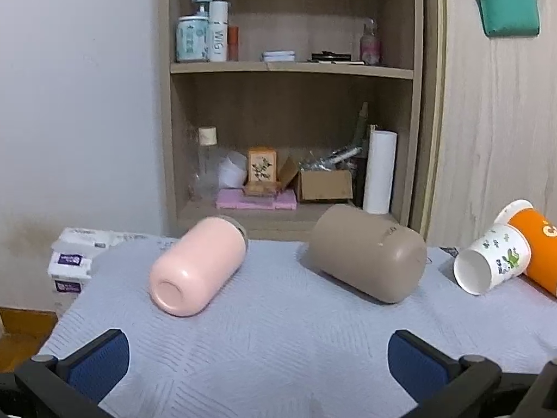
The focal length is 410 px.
1. From the camera's angle, does the orange cup at (549, 250) head right if it's pushed away from the taupe cup at (366, 250)?
[A] no
[B] yes
[B] yes
2. If I tell someone standing where the camera is to look left of the taupe cup at (366, 250) to find the orange cup at (549, 250), is that correct advice?
[A] yes
[B] no
[B] no
